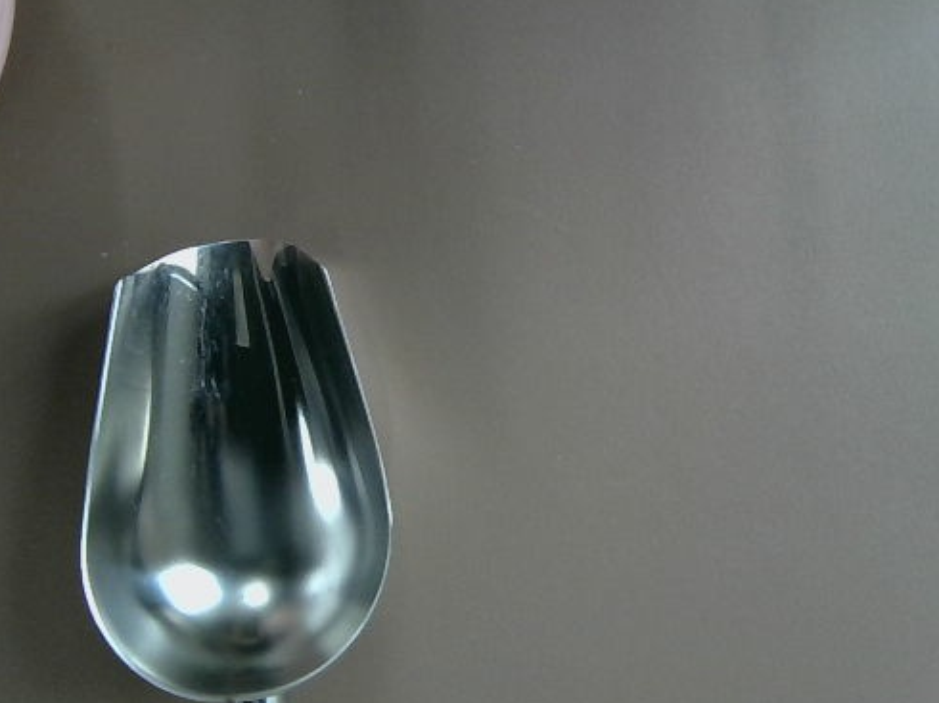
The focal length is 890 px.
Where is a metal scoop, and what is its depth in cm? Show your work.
Position in the image: (236, 525)
Opposite edges: (219, 699), (265, 242)
Span in the image = sqrt((265 - 219)**2 + (699 - 242)**2) = 459 px
Physical span ~ 15.2 cm
Depth = focal length * physical span / span in the image = 890 * 15.2 / 459 = 29.5 cm
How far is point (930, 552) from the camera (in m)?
0.336
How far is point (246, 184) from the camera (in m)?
0.314
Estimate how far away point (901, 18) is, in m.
0.327
